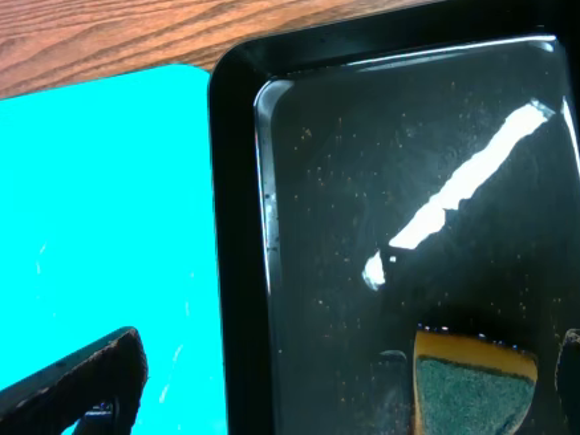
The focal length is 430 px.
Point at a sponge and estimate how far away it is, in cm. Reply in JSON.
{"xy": [475, 374], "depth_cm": 19.5}
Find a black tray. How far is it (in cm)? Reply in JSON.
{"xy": [360, 104], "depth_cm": 23.5}
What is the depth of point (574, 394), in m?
0.09
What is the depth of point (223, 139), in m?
0.23
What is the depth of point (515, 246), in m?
0.21
